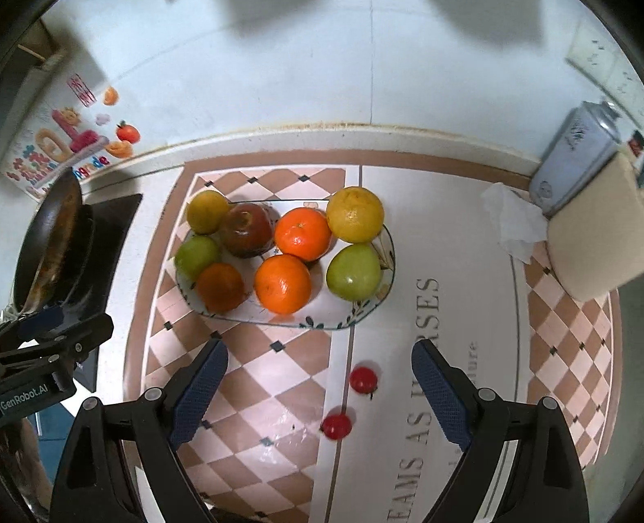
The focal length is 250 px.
Along the camera's viewing axis, the surface at (314,308) is 27.6 cm out.
The distance between the lens and the surface at (485,127) is 28.4 cm.
The surface at (389,167) lies at a distance from the surface at (485,127) of about 17.4 cm.
The distance from the surface at (314,308) to the surface at (297,133) is 26.1 cm.
distance from the surface at (252,129) to the surface at (508,203) is roughly 41.5 cm
From the viewpoint of this photo, the surface at (318,72) is 25.6 cm away.
The camera sees the surface at (297,133) at a depth of 35.0 cm.
